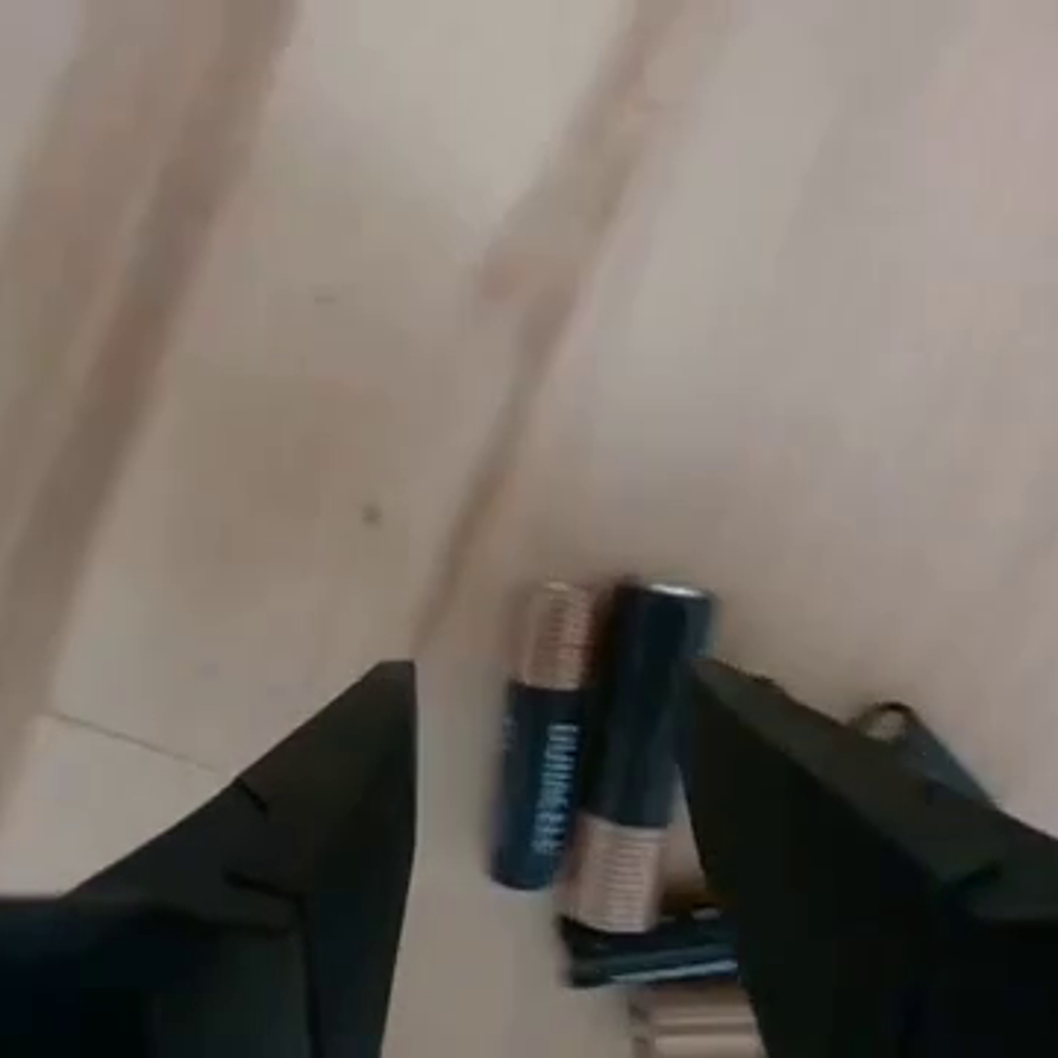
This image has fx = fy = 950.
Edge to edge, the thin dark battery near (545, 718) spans 1.1 cm.
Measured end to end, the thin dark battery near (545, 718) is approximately 4.4 cm.
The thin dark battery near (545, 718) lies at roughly 13.1 cm from the camera.
